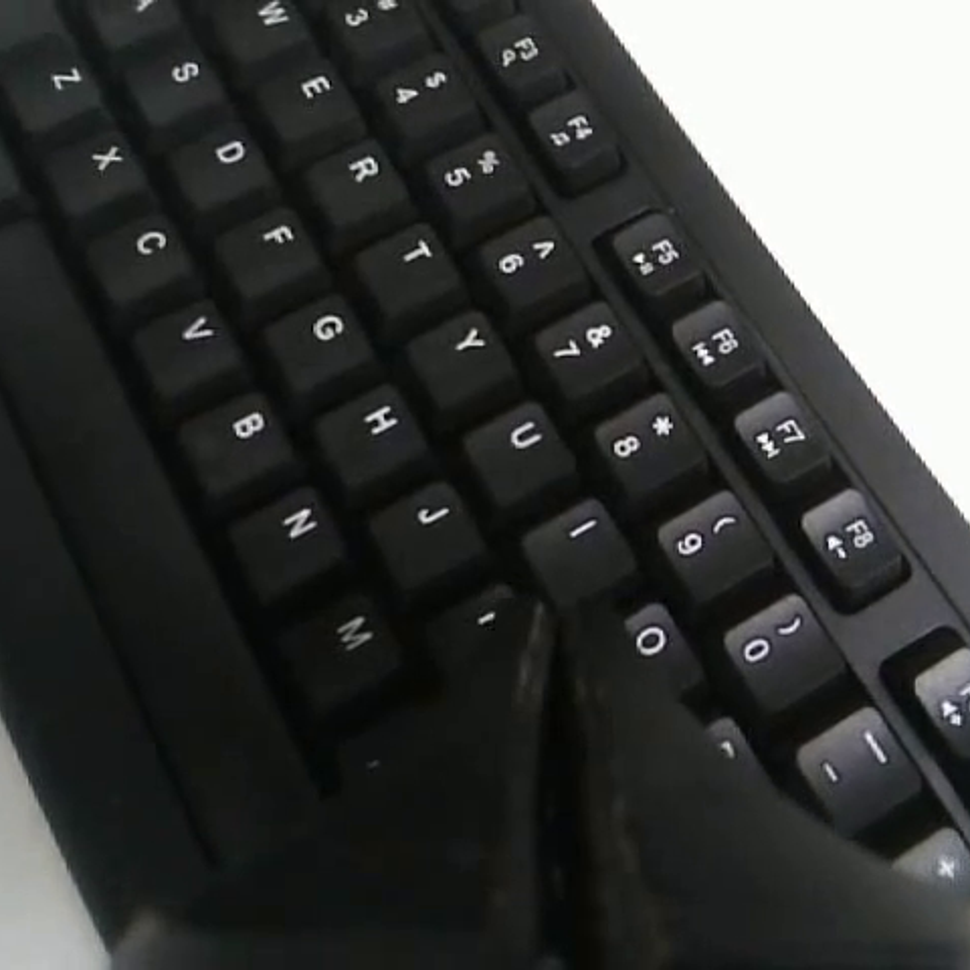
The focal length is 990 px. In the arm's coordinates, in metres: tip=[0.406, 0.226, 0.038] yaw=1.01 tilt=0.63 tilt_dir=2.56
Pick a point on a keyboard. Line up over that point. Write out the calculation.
Keyboard: pixel (334, 328)
Where the gripper would land: (546, 724)
Offset right in the picture ≈ -0.036 m
Offset up in the picture ≈ 0.063 m
Picture right, in the arm's axes = (cos(yaw), sin(yaw)) = (cos(1.01), sin(1.01)) = (0.532, 0.847)
Picture up, in the arm's axes = (-sin(yaw), cos(yaw)) = (-0.847, 0.532)
Move = offset right * picture right + offset up * picture up = -0.036 * (0.532, 0.847) + 0.063 * (-0.847, 0.532) = (-0.073, 0.003) m
Goal = tip + move = (0.406, 0.226) + (-0.073, 0.003) = (0.333, 0.229) m
Distance to move = sqrt((-0.073)^2 + 0.003^2) = 0.073 m
Already lined up (within 0.02 m)? 0.073 >= 0.02, so no
